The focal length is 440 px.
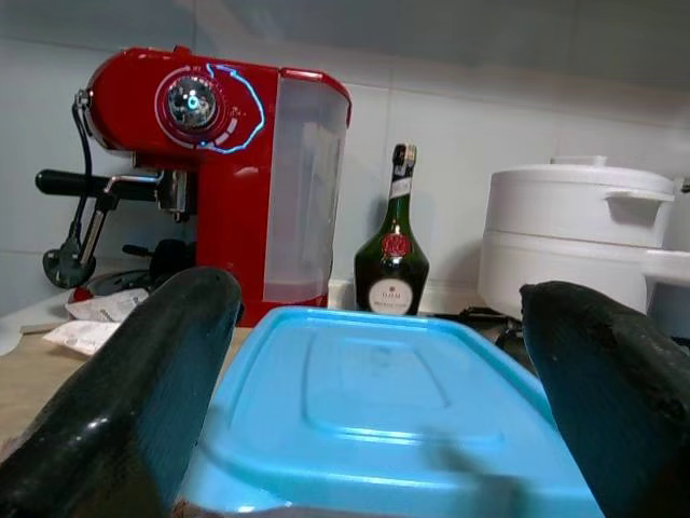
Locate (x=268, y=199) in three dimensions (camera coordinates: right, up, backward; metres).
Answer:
(-0.073, 0.052, -0.416)

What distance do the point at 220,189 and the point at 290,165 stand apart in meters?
0.070

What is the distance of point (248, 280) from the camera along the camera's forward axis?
0.421 meters

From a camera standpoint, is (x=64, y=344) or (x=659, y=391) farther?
(x=64, y=344)

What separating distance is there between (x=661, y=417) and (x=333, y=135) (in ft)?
1.401

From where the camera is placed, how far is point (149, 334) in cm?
6.5

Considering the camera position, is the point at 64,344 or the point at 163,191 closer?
the point at 64,344

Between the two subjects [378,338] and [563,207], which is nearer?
[378,338]

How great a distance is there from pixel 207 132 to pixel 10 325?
0.863ft

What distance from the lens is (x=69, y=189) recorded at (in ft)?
1.519

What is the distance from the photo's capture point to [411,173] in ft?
1.825

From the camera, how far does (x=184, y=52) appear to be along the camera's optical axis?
416mm

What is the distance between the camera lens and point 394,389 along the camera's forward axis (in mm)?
183

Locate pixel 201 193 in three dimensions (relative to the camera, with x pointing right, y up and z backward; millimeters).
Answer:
(-136, 56, -409)

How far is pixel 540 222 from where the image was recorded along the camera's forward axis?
1.478ft

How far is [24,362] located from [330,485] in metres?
0.317

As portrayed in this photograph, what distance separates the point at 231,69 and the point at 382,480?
1.250 feet

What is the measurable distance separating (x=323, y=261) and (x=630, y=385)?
0.411 meters

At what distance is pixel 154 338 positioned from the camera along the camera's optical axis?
2.54 inches

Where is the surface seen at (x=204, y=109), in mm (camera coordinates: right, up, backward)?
(-127, 130, -392)

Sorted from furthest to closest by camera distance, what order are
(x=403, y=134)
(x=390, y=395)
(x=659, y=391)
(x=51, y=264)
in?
(x=403, y=134), (x=51, y=264), (x=390, y=395), (x=659, y=391)

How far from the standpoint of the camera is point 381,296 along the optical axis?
1.769 ft

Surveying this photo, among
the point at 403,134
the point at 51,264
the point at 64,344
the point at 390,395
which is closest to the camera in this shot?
the point at 390,395
